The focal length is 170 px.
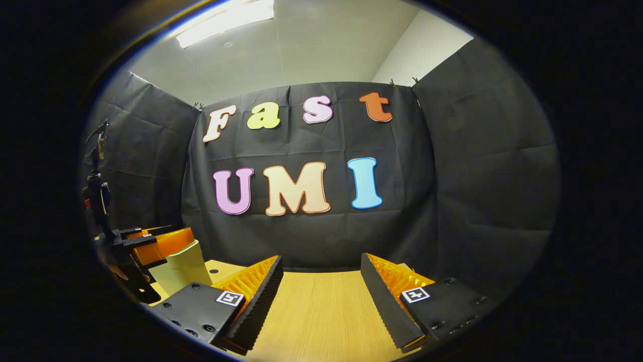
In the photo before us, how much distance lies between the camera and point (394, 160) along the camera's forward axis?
807 mm

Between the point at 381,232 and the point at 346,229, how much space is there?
0.188 m

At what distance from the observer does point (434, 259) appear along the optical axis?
760 mm

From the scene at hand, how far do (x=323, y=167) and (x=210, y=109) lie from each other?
1.185 m

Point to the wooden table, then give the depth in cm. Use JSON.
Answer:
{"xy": [321, 322], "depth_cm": 37.2}

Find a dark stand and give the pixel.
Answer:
(95, 196)

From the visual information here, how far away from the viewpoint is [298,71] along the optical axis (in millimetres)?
1628

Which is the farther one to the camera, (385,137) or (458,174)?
(385,137)

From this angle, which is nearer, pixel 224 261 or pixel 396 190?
pixel 396 190

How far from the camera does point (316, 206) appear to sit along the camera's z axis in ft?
2.880

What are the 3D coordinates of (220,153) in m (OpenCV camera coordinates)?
(-0.674, -0.346, 0.994)

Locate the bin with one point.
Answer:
(184, 271)

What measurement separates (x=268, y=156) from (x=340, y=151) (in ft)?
1.416

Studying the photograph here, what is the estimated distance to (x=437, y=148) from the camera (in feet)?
2.348

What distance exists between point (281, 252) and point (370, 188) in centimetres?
64.8

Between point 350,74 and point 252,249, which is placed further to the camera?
point 350,74

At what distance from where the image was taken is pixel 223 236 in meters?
0.963

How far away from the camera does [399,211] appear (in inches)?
31.23

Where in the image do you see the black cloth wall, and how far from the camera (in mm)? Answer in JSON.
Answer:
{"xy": [312, 241], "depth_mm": 877}

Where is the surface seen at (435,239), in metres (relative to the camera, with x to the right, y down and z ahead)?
(0.697, 0.280, 0.761)

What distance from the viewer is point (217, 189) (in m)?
0.983
